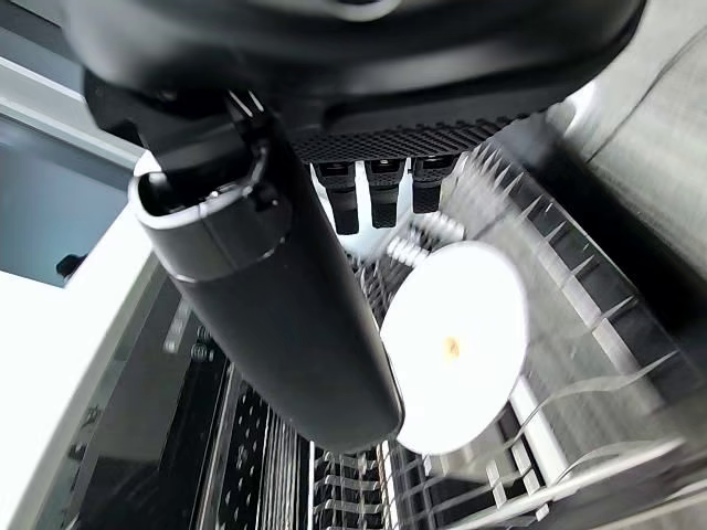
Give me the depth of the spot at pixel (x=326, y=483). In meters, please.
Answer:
about 0.377 m
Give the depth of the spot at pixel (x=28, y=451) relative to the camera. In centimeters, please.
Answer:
about 21.9 cm
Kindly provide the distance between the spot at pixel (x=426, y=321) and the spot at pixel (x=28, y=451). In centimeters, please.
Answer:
about 34.0 cm
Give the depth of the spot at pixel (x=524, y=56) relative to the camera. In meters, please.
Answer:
about 0.048 m
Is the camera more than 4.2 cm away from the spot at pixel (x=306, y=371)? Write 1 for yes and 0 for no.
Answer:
1
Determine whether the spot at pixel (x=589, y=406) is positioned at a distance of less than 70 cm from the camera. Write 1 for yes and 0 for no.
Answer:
1
